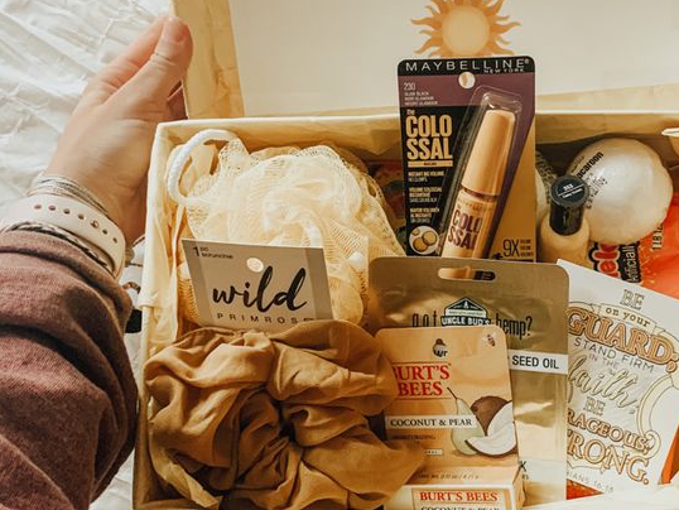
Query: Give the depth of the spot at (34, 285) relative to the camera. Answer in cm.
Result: 66.5 cm
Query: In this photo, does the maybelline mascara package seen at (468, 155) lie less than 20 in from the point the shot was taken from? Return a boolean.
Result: False
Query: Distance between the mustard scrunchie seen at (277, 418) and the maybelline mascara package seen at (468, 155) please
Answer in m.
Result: 0.146 m
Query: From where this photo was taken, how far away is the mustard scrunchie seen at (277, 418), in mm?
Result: 700 mm
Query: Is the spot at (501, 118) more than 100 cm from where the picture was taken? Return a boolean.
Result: False
